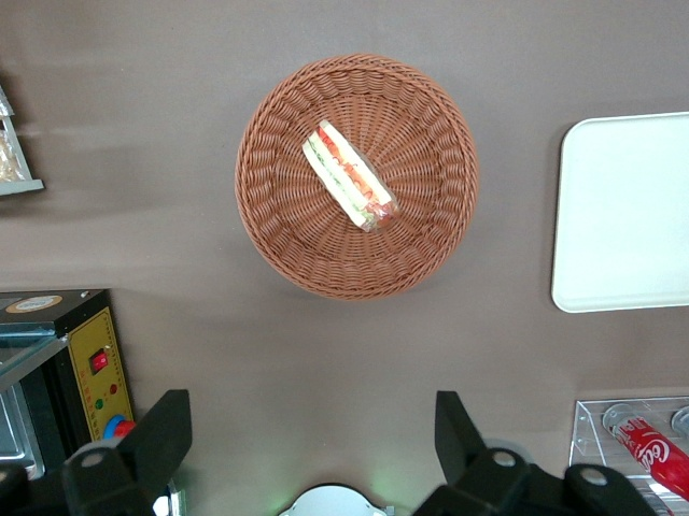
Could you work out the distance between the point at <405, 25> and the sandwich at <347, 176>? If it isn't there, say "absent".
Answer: That's roughly 8.4 in.
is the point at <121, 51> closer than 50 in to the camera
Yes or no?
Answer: Yes.
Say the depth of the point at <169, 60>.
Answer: I'd estimate 20.5 in.
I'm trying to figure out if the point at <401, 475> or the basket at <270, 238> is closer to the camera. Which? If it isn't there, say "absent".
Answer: The basket at <270, 238> is in front.
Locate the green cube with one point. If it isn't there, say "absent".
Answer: absent
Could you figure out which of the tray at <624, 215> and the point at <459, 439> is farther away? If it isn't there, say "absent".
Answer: the tray at <624, 215>
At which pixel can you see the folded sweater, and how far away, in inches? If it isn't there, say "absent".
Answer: absent
